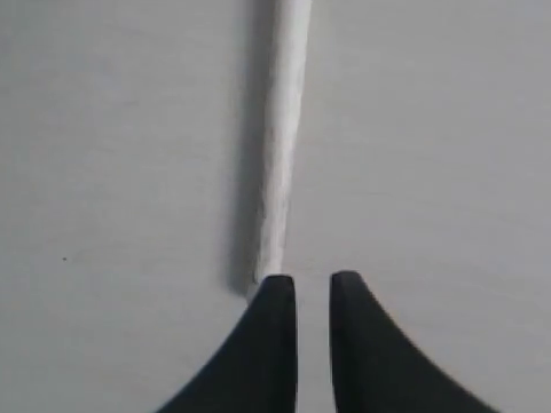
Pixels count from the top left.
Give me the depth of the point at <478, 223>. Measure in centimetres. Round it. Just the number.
24
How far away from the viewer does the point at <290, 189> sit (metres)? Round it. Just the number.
0.25
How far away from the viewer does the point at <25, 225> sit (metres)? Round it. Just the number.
0.27
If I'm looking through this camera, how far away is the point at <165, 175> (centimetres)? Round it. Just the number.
26
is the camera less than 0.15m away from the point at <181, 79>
no
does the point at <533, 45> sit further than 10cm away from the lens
yes
